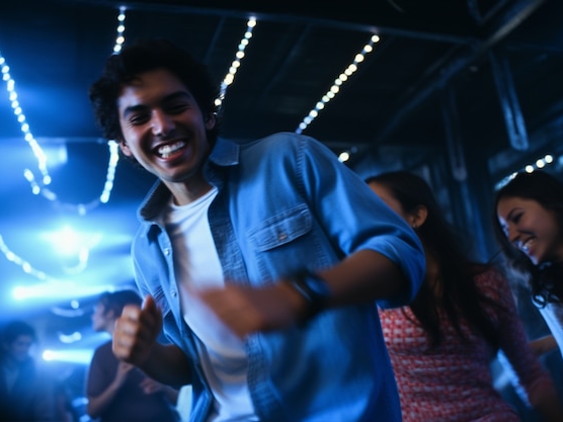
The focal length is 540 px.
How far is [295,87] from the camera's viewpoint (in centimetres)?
561

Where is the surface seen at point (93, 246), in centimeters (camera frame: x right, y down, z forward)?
(-329, 62, 945)

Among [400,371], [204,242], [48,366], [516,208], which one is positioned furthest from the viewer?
[48,366]

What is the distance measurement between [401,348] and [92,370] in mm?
2638

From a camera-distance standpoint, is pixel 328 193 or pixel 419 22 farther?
pixel 419 22

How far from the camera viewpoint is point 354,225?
112 cm

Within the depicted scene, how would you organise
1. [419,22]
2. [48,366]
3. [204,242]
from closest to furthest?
[204,242]
[419,22]
[48,366]

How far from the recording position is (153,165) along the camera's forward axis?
1.45 meters

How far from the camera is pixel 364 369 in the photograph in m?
1.12

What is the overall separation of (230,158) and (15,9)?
11.0 feet

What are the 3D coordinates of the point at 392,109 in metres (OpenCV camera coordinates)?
(1.26, -1.15, 6.16)

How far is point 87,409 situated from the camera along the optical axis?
148 inches

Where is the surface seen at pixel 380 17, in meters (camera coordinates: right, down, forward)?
(0.76, -1.49, 4.17)

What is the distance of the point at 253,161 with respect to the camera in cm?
135

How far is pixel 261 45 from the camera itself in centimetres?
488

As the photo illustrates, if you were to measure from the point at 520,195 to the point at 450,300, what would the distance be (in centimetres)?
76

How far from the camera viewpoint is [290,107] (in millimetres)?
5934

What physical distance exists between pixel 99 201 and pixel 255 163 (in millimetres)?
6364

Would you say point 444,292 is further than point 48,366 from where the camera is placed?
No

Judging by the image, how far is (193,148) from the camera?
1.42 metres

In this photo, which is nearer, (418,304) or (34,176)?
(418,304)

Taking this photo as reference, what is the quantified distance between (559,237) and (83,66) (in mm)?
4133

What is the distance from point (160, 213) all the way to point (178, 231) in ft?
0.34
